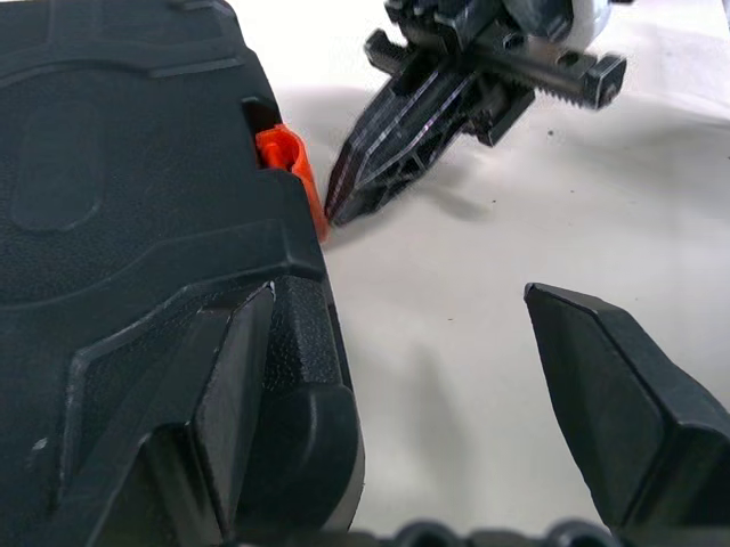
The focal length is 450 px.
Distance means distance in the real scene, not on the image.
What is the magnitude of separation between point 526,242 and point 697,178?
108 mm

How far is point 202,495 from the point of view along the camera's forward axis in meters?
0.06

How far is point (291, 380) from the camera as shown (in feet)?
0.30

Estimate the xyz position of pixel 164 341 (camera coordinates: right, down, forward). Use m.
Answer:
(-0.044, 0.015, 0.099)

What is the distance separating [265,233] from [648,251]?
0.17 m

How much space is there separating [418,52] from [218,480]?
0.15 m

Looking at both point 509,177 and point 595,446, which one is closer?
point 595,446

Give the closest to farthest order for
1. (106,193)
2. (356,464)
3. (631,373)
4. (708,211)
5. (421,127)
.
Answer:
1. (631,373)
2. (356,464)
3. (106,193)
4. (421,127)
5. (708,211)

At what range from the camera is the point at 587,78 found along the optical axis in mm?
129

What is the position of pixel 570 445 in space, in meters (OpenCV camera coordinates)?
(0.039, 0.033, 0.084)

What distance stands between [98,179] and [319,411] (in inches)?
3.70

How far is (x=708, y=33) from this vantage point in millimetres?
319

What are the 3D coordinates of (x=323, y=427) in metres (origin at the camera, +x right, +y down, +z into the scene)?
(-0.008, 0.029, 0.086)

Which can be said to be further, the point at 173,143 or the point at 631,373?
the point at 173,143

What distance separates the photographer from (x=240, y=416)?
7.7 centimetres

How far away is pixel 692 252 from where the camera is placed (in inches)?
7.52

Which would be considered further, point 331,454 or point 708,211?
point 708,211

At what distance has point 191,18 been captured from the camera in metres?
0.17

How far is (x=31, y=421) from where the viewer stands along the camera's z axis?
93 millimetres

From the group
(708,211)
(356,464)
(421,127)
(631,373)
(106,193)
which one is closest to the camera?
(631,373)

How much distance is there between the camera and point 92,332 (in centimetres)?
10.0
